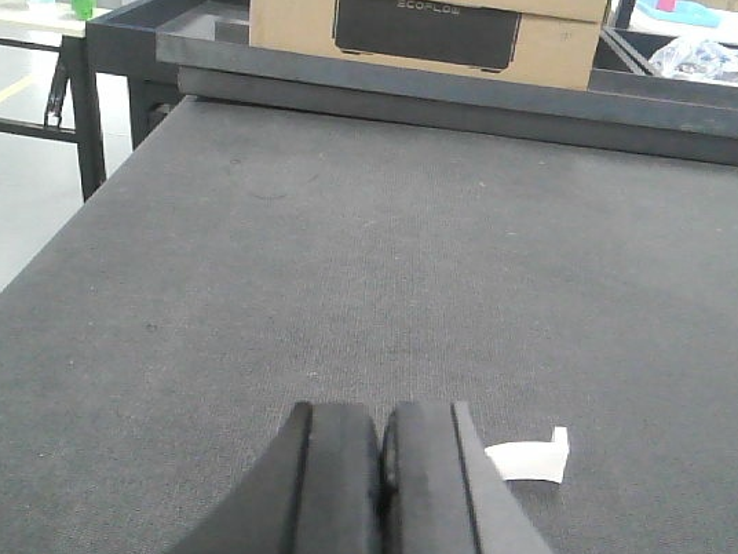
How far does the camera sit from the cardboard box at (371, 28)? (Unit: millimetres) Roughly is fine. Tell me briefly.
Somewhere near 918 mm.

Let me know the length of the cardboard box at (371, 28). (Unit: millimetres) Roughly is fine. Tell me briefly.
About 461 mm, I think.

